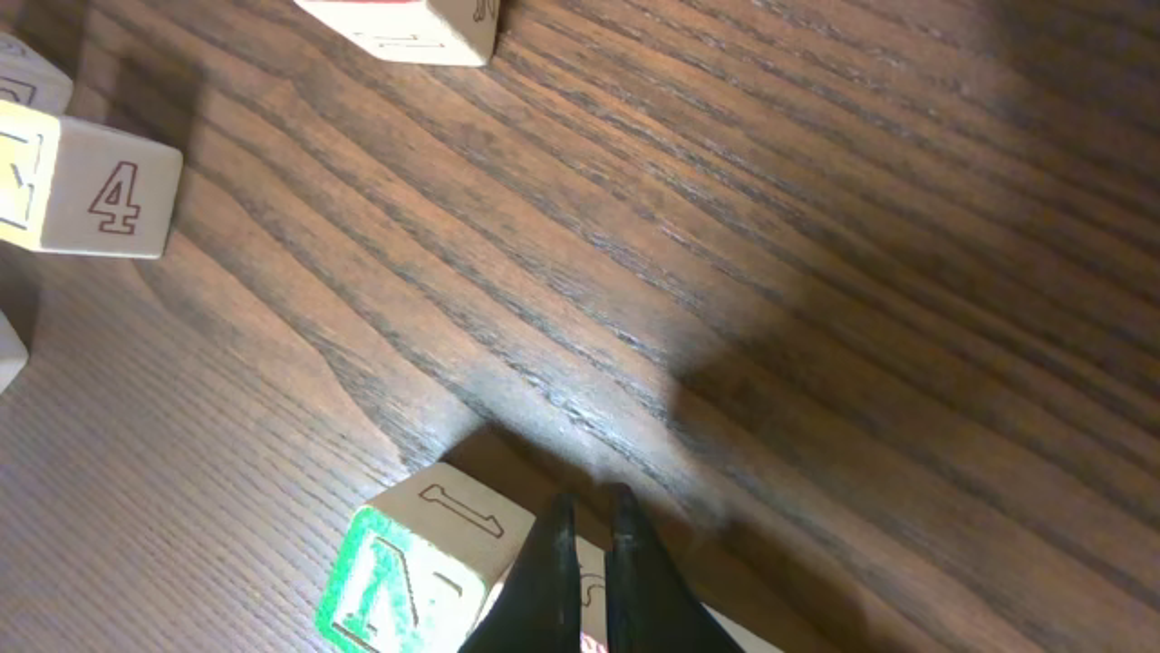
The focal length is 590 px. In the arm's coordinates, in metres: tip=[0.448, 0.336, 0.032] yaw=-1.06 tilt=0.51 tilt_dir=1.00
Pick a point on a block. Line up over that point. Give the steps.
Block: pixel (91, 175)
Where the gripper would land: (614, 485)
Gap right in the image ≈ -0.119 m
Gap up in the image ≈ 0.070 m
Image right, in the arm's axes = (cos(yaw), sin(yaw)) = (cos(-1.06), sin(-1.06)) = (0.489, -0.872)
Image up, in the arm's axes = (-sin(yaw), cos(yaw)) = (0.872, 0.489)
Move = gap right · image right + gap up · image up = -0.119 · (0.489, -0.872) + 0.070 · (0.872, 0.489) = (0.003, 0.138) m
New position = tip + move = (0.448, 0.336) + (0.003, 0.138) = (0.451, 0.474) m
Distance to move = √(0.003² + 0.138²) = 0.138 m
Already lined up (within 0.02 m)? 0.138 ≥ 0.02, so no
